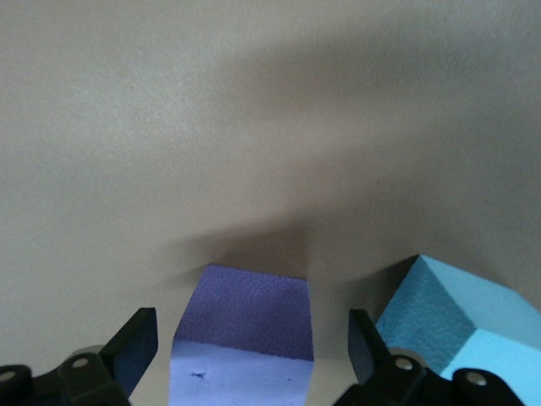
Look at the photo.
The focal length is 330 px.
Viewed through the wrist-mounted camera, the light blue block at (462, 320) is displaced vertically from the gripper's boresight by 1.9 centimetres up.
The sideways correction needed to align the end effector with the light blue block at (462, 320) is 8.7 centimetres to the right.
